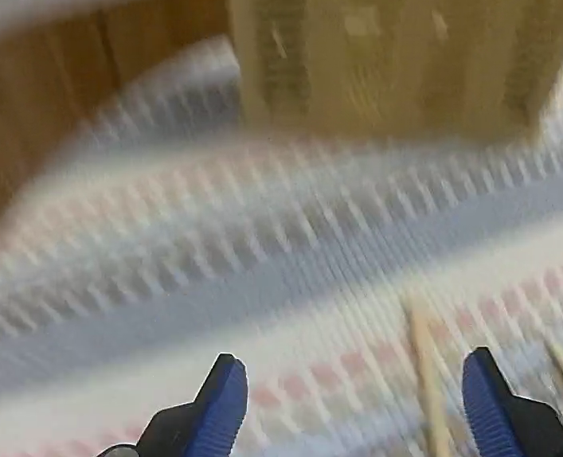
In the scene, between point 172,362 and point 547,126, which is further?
point 547,126

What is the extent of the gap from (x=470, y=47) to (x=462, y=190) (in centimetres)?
7.7

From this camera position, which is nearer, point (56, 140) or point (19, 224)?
point (19, 224)

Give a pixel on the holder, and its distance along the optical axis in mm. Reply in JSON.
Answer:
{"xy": [406, 0], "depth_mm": 206}

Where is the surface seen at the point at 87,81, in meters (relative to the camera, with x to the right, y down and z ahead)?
(-0.154, -0.113, 0.348)

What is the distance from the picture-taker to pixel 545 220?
9.20 inches

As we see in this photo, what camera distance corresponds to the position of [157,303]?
213 mm

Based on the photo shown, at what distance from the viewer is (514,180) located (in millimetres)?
252

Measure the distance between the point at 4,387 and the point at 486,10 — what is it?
284 mm

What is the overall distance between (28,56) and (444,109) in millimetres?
291

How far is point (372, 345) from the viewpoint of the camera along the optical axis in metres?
0.197

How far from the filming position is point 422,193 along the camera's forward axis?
24.8 centimetres

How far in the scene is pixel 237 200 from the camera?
0.249 meters

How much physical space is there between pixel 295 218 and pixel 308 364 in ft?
0.250

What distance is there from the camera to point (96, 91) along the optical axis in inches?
14.12

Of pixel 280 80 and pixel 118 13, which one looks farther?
pixel 118 13

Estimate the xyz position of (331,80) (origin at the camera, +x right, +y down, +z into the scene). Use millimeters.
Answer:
(25, -78, 250)

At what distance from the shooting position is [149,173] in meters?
0.264
